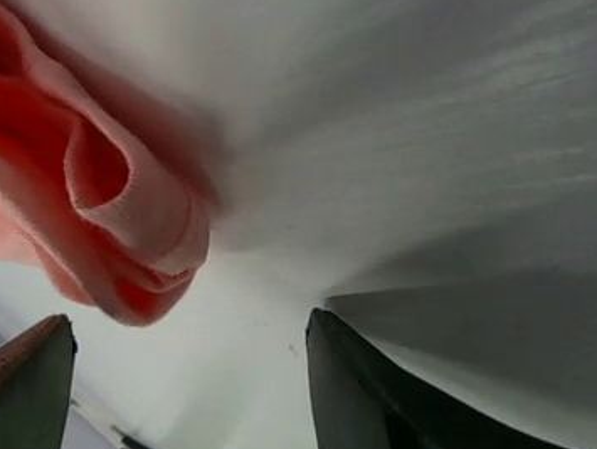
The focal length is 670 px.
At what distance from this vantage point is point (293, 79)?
9.6 centimetres

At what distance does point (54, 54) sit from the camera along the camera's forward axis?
0.14 metres

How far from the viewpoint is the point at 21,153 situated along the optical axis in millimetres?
130

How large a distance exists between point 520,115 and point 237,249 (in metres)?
0.09

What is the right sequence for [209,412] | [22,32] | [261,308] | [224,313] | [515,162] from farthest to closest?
[209,412]
[224,313]
[261,308]
[22,32]
[515,162]

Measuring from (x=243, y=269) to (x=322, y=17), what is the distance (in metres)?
0.09

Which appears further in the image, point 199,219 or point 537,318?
point 199,219

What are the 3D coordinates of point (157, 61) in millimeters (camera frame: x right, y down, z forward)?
(-24, -28, 114)

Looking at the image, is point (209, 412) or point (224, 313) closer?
point (224, 313)

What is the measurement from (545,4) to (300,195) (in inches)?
2.36

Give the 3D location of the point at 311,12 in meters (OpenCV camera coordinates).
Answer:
(0.002, -0.026, 0.084)

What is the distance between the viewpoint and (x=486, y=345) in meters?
0.12

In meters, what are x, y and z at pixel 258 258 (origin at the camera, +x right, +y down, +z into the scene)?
(-0.009, 0.008, 0.151)

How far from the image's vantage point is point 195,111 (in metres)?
0.12

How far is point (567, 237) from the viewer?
0.09 metres

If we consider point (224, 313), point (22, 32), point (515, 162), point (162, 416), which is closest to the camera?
point (515, 162)

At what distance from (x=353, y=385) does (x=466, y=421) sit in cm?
2.1

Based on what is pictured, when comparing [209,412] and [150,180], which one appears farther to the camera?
[209,412]

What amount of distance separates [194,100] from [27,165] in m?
0.04

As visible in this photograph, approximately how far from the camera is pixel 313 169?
0.11 metres

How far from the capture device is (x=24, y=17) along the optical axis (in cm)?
13.1

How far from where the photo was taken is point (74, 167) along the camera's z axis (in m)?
0.12

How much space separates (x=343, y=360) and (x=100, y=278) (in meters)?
0.06
